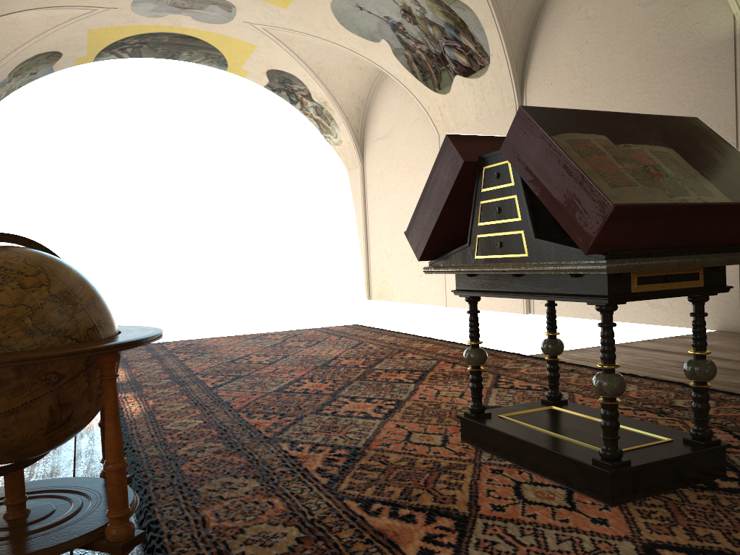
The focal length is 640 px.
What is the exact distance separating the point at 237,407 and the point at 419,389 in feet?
5.49

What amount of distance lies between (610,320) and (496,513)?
107 centimetres

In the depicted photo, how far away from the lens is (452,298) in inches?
611

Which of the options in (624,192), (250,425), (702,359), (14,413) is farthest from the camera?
(250,425)

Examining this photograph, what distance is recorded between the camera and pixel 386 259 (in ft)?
62.0

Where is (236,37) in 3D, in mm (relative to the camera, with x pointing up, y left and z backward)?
(6729, 3545, -17035)

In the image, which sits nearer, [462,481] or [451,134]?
[462,481]

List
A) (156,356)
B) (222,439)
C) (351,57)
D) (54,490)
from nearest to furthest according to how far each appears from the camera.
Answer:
(54,490) → (222,439) → (156,356) → (351,57)

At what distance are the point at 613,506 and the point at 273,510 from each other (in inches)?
64.8

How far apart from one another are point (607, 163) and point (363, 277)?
57.4 ft

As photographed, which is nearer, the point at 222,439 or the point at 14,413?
the point at 14,413

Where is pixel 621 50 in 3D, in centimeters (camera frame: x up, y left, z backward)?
(390, -409, -1044)

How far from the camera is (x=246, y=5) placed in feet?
49.5

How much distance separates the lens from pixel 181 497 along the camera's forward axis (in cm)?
344

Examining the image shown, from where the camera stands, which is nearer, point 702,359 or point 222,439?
point 702,359

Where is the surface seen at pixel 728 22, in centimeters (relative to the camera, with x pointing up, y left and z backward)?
(365, -488, -872)

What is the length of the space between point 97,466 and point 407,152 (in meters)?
14.3

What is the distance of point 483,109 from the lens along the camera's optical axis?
45.2ft

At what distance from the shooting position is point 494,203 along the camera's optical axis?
3545 mm

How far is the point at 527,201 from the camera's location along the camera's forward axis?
3.29 metres

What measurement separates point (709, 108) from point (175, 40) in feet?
45.5

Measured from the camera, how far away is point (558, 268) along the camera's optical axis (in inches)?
120

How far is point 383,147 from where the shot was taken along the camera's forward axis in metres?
18.6
